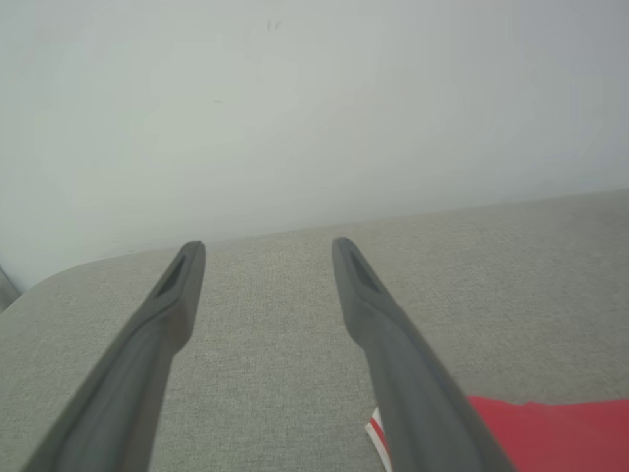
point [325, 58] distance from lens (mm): 474
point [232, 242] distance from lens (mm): 432
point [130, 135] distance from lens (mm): 505
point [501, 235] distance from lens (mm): 372
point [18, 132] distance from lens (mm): 482
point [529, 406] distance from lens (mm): 205
